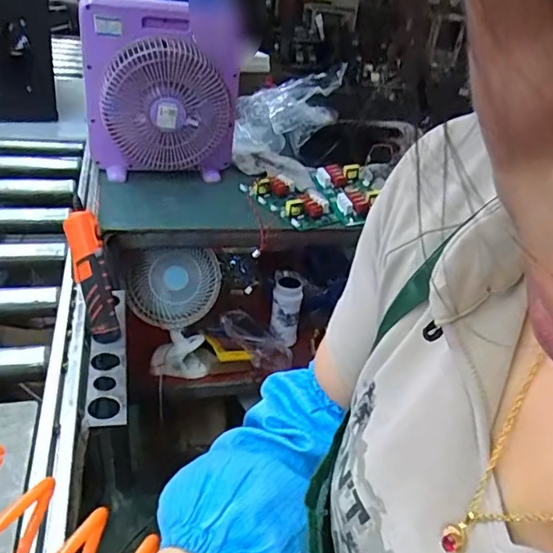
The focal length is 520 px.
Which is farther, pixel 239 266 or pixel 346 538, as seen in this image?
pixel 239 266

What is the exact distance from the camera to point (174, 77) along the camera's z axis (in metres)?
1.020

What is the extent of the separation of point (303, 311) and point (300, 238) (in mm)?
433

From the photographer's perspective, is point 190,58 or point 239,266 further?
point 239,266

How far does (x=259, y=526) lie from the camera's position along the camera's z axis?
0.981ft

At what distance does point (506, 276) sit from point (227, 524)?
0.208m

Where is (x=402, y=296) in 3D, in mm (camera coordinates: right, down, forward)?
(65, 10, 270)

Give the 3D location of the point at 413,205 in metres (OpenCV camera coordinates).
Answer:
(0.073, -0.037, 0.276)

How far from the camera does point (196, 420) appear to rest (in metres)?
1.248

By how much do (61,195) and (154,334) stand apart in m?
0.379

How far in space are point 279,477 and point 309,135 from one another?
1.112 meters

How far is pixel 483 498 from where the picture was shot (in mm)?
210

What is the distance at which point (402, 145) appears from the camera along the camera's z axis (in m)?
1.350

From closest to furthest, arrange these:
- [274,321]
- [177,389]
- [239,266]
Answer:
[177,389] → [274,321] → [239,266]

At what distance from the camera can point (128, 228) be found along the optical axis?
953 mm

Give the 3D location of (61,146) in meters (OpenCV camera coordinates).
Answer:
(-0.562, -0.339, 1.364)

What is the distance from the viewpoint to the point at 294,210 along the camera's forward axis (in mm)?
1062

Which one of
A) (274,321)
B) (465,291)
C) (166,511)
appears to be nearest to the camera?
(465,291)

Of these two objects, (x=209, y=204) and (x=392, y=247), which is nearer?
(x=392, y=247)

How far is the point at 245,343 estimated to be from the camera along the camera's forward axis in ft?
4.119

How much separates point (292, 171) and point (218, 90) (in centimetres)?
23.7

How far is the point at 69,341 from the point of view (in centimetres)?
73.2

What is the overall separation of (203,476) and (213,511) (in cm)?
2.3
